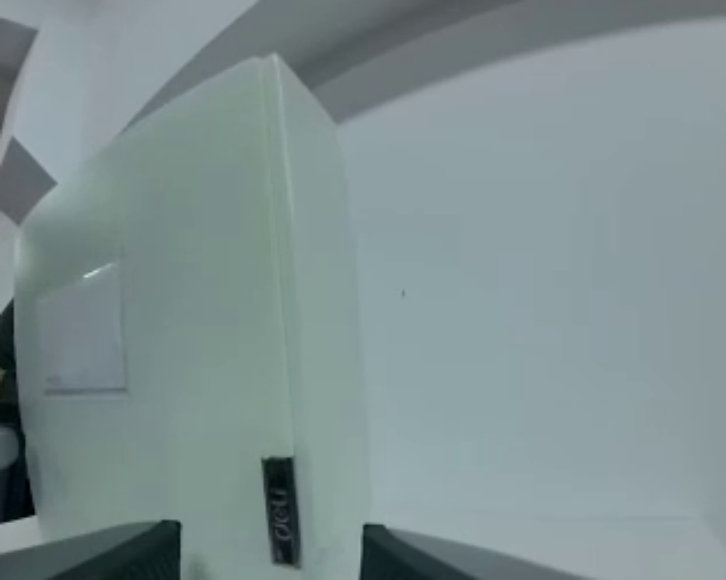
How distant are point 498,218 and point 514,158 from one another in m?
0.078

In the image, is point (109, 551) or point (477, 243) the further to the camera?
point (477, 243)

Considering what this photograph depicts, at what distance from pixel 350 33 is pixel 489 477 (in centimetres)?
67.7

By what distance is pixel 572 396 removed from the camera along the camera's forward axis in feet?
1.197

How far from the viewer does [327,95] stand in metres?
0.565

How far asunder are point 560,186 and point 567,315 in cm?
14.6

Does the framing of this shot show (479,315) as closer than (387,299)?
Yes

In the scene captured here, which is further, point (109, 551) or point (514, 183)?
point (514, 183)

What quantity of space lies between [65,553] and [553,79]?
0.579 m

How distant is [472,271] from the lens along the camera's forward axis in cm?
43.5

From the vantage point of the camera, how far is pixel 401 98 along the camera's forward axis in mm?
505

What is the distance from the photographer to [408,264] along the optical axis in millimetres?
473

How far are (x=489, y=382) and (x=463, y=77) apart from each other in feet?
1.310

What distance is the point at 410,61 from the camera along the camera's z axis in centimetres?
50.3

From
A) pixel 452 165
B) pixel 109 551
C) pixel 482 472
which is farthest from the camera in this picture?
pixel 452 165

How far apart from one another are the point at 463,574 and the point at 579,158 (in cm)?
45.7

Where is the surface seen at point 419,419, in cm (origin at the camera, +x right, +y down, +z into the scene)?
(7.7, 16.3, 43.6)

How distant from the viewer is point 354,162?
0.527 m

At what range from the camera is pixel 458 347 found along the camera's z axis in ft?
1.408

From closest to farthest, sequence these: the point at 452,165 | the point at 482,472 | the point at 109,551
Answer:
the point at 109,551
the point at 482,472
the point at 452,165

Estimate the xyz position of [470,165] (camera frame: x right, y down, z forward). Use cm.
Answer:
(13.8, -15.8, 45.1)

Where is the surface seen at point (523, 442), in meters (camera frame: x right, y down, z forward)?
(0.193, 0.167, 0.378)

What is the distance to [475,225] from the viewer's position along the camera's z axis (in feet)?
1.443
